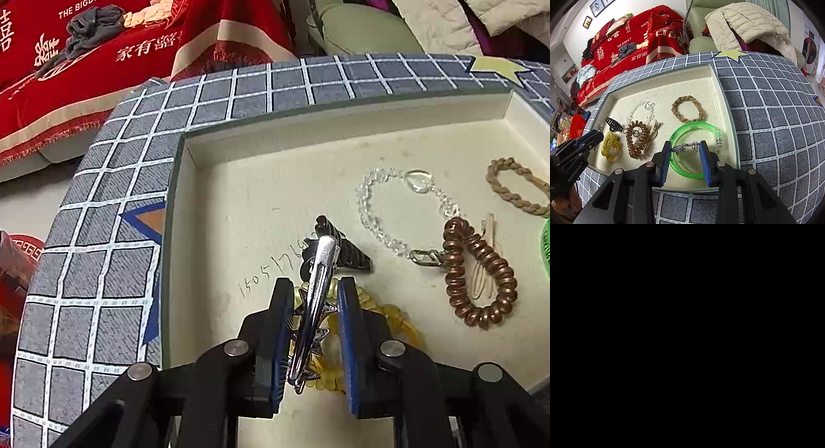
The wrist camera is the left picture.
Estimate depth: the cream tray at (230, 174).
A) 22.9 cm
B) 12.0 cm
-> A)
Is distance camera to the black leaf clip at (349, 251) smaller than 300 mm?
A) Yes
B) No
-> A)
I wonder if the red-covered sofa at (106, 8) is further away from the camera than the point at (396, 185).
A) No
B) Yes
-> B)
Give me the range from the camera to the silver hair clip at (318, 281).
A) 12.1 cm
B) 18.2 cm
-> A)
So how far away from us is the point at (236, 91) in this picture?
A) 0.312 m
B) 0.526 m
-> A)
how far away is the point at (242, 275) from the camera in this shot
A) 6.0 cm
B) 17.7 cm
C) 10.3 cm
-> B)
